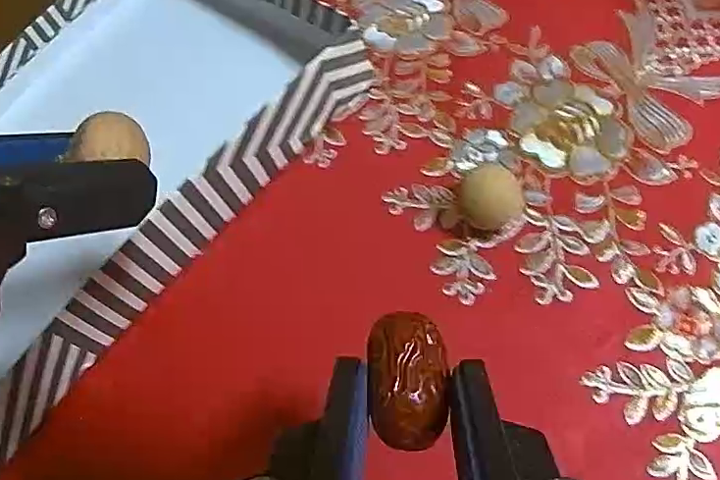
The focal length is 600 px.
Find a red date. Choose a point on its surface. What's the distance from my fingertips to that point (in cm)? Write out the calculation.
Where the fingertips would meet: at (406, 385), depth ≈ 12.9 cm
Red date: at (407, 380), depth ≈ 11.5 cm
Ahead = object depth − fingertip depth = 11.5 − 12.9 = -1.4 cm
Right of the fingertips ≈ 0.0 cm
Down from the fingertips ≈ -0.5 cm
Total distance = √(ahead² + right² + down²) = √((-1.4)² + 0.0² + (-0.5)²) = 1.5 cm
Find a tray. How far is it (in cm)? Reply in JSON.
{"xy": [255, 142], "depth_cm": 24.0}
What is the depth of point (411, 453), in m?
0.19
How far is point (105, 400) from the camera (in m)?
0.23
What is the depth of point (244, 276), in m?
0.24
